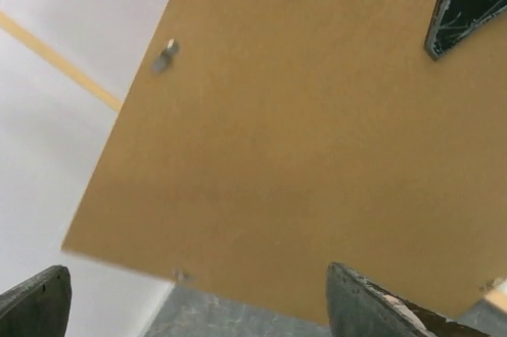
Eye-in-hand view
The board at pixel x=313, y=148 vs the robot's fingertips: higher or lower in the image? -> Higher
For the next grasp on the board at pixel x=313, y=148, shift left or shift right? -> Right
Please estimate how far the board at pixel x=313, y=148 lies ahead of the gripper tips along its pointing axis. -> 160 mm
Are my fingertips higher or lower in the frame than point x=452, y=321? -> Higher
